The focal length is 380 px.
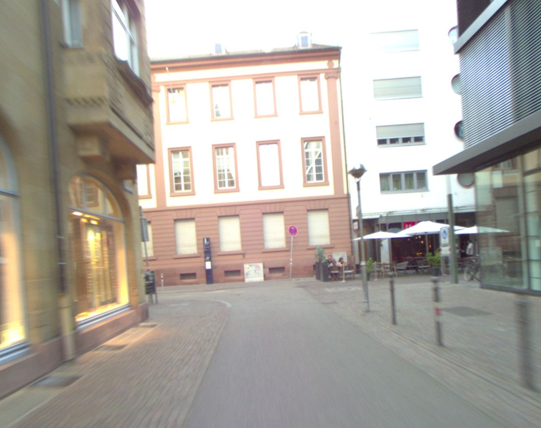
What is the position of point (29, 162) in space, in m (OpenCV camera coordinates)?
(-3.40, -0.71, 5.27)

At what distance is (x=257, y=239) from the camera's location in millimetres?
22979

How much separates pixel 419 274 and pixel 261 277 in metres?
9.00

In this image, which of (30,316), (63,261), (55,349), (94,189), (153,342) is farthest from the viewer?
(94,189)

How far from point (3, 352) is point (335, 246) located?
64.9 feet

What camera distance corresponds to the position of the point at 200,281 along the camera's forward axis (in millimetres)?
22575

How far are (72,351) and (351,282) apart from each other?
15.3m

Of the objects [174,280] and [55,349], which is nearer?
[55,349]

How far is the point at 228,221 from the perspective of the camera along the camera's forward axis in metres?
23.3

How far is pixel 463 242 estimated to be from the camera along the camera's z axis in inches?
1035

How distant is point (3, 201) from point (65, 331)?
203cm

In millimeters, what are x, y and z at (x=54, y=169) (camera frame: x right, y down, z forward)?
(-3413, -684, 5908)

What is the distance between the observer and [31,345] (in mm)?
4799

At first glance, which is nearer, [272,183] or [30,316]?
[30,316]

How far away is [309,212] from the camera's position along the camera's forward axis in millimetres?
23468

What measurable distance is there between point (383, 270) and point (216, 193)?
11233 millimetres

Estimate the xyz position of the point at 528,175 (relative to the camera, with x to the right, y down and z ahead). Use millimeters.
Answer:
(6303, -876, 9835)

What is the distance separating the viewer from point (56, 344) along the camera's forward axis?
526 centimetres

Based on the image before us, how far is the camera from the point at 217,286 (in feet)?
71.8

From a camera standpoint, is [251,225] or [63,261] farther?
[251,225]

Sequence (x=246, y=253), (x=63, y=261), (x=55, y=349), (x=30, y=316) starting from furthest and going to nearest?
(x=246, y=253), (x=63, y=261), (x=55, y=349), (x=30, y=316)

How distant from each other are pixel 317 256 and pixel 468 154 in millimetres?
10535

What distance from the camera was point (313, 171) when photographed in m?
23.9
